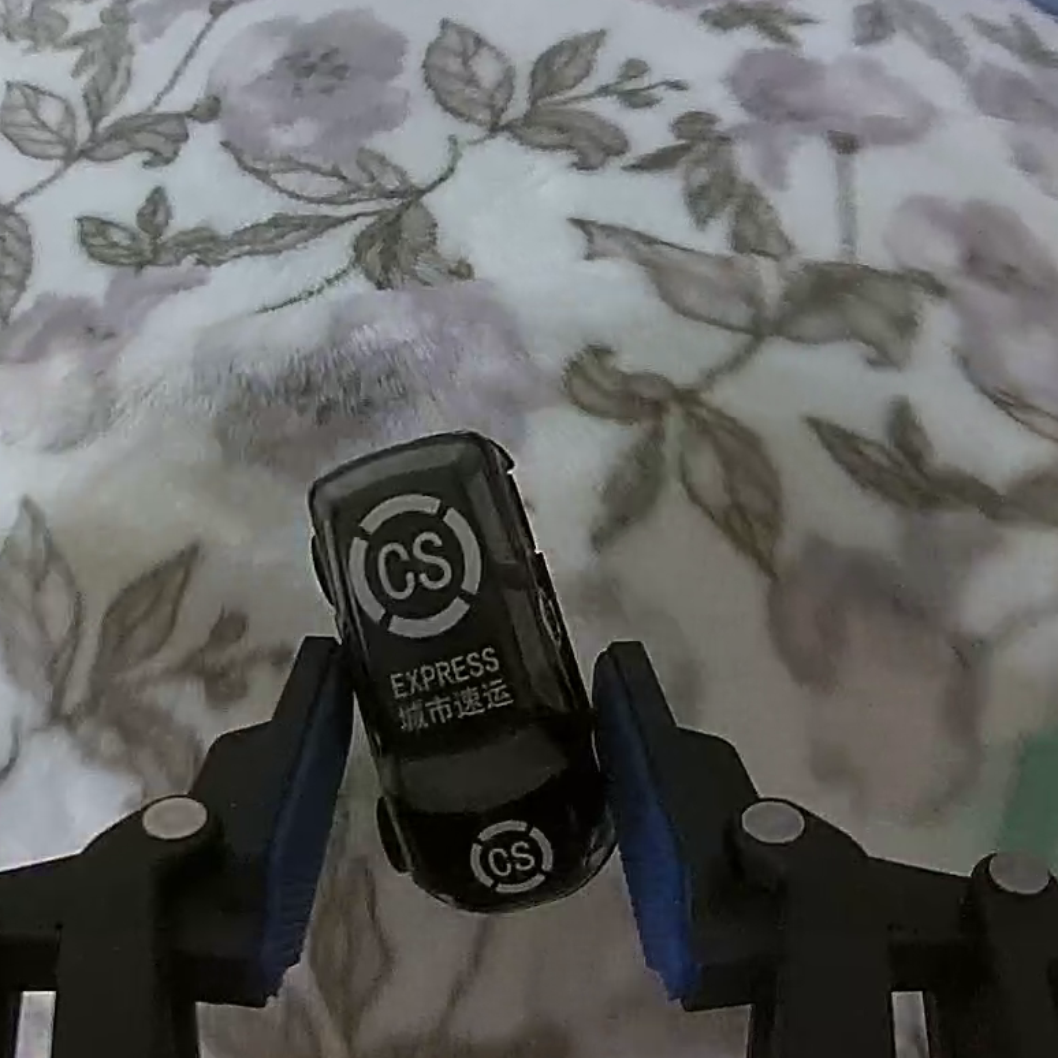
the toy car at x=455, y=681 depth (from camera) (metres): 0.10
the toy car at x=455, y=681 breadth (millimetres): 29
